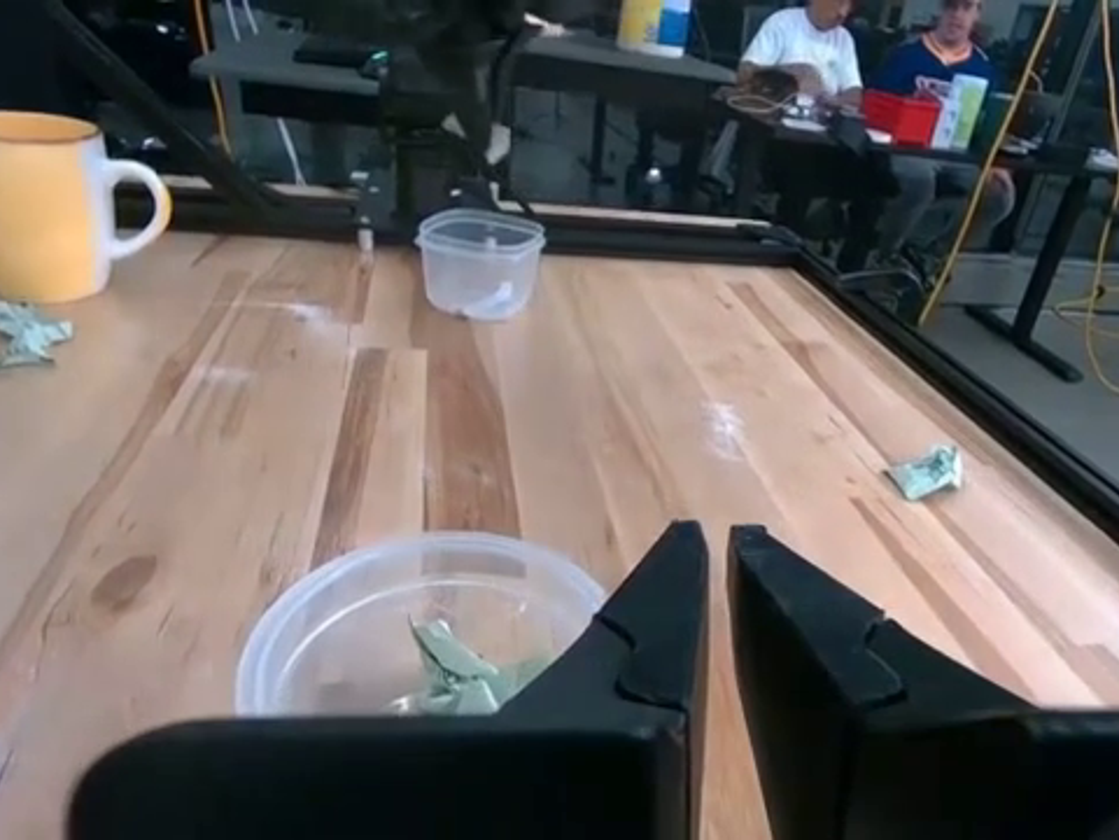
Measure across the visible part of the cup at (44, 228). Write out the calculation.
True size ~ 12.1 cm
Opposite edges: (44, 115), (44, 302)
Size in pixels = 302 - 115 = 187 px
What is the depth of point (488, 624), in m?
0.257
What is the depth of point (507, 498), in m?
0.376
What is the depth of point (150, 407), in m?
0.398
